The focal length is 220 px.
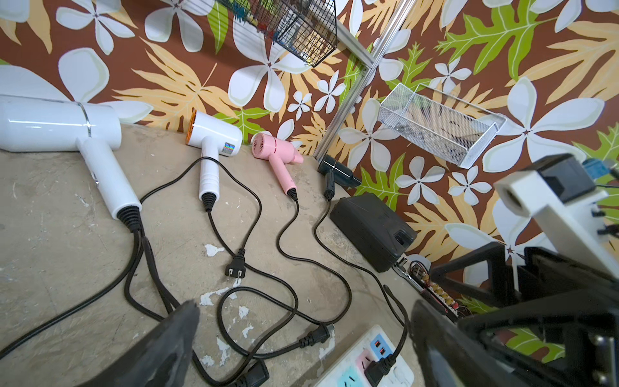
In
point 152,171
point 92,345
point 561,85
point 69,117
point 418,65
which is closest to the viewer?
point 92,345

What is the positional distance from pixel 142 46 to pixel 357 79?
0.666 metres

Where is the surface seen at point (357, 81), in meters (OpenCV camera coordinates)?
(0.190, -0.389, 0.827)

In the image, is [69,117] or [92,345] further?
[69,117]

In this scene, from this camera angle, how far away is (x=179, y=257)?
11.55 inches

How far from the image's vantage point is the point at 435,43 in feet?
2.194

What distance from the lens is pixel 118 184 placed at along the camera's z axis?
0.948 feet

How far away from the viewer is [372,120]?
0.813m

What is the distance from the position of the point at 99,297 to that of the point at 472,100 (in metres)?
0.843

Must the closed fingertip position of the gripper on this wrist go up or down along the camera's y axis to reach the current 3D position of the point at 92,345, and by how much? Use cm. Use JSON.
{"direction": "down", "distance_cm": 8.0}

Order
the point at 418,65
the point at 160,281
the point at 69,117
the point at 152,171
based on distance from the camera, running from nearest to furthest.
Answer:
the point at 160,281
the point at 69,117
the point at 152,171
the point at 418,65

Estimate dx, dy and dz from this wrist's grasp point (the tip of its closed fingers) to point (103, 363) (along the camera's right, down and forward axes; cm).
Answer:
(-17.8, 9.2, 9.3)

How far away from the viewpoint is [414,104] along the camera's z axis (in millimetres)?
709

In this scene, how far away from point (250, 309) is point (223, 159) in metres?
0.350

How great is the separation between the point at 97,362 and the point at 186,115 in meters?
0.497

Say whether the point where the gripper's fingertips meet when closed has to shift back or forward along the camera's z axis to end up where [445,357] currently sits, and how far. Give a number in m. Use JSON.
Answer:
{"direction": "back", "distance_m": 0.022}

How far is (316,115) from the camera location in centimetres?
82.0

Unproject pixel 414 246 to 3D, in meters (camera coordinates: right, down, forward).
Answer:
(0.355, 0.174, 0.717)

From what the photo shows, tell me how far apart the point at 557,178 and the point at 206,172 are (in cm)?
45.0

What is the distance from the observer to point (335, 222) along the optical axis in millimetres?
573

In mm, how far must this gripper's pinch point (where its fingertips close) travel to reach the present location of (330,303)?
307

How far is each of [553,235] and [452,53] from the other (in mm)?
664

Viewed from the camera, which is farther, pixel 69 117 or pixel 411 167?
pixel 411 167

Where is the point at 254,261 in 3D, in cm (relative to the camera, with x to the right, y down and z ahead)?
(-8.6, 10.8, 35.2)

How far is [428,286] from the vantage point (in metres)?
0.549

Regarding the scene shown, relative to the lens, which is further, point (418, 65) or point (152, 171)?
point (418, 65)

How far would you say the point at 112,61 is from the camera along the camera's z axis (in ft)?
1.347
